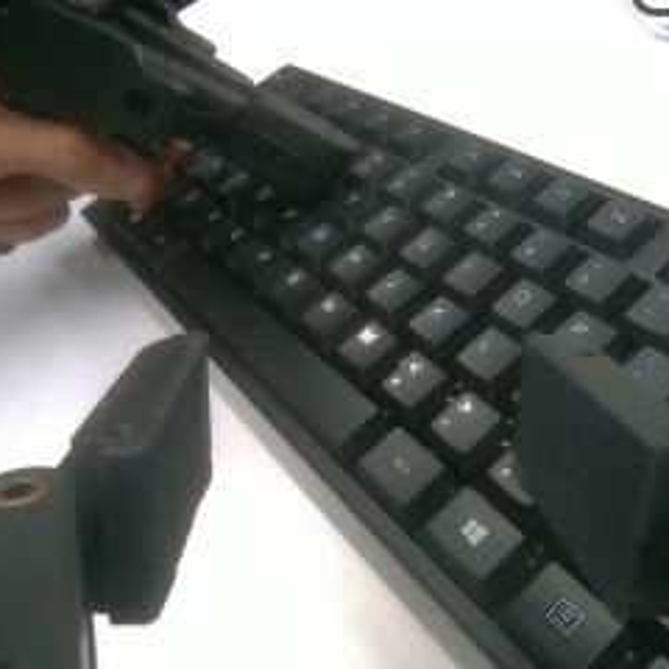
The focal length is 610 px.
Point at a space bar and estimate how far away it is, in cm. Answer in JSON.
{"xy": [335, 413], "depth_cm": 16.7}
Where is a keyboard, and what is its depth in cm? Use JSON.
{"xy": [369, 296], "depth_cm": 18.7}
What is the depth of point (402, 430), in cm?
15.6
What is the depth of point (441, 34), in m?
0.319
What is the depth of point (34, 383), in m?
0.236
